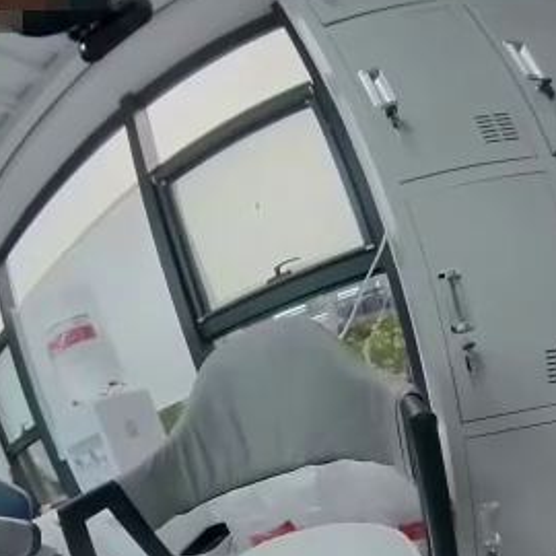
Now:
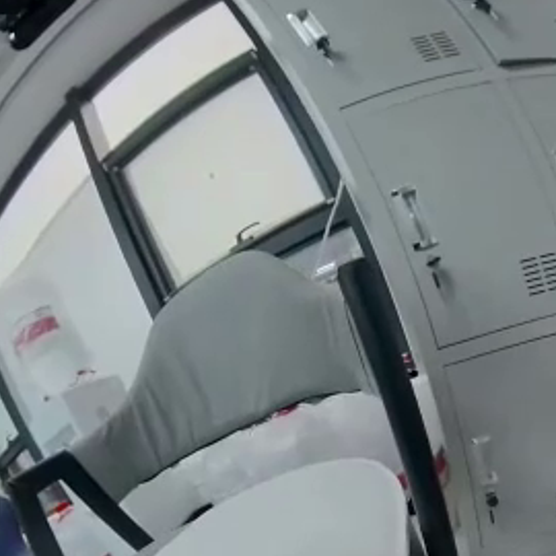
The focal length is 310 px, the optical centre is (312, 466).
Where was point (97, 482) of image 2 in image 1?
[139, 512]
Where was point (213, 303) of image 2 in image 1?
[263, 361]
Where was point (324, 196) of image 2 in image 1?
[363, 242]
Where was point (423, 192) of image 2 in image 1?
[467, 277]
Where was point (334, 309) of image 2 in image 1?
[381, 395]
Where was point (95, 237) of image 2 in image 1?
[136, 248]
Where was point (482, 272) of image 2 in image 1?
[510, 359]
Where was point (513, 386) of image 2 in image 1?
[524, 461]
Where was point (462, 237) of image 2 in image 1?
[497, 324]
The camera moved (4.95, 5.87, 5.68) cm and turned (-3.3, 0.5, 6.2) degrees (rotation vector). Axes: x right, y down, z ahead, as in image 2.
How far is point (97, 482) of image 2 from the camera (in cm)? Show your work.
Match in image 1: (139, 512)
Lens distortion: too large to triangulate
Estimated depth ≈ 44.3 cm
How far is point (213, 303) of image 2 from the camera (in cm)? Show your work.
Match in image 1: (263, 361)
Lens distortion: too large to triangulate
Estimated depth ≈ 47.4 cm
